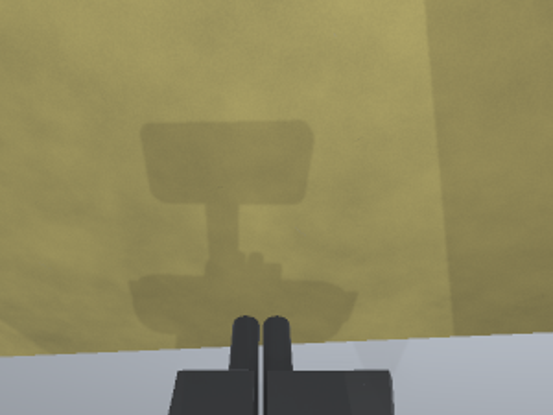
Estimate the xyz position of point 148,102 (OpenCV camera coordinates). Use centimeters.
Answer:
(-4.9, -4.0, 16.2)

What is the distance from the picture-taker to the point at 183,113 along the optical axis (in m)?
0.164

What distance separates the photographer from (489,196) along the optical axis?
17.6 centimetres

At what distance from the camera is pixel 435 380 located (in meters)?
1.731

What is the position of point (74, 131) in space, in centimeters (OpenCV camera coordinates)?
(-8.5, -3.1, 17.7)

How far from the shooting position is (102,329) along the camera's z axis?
0.309 m

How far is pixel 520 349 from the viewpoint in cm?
147.6

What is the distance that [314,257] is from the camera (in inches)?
8.60

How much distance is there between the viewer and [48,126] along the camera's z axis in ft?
0.579

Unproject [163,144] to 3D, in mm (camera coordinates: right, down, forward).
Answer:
(-47, -26, 176)

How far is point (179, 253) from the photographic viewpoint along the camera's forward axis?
230mm

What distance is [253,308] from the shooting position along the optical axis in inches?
10.34
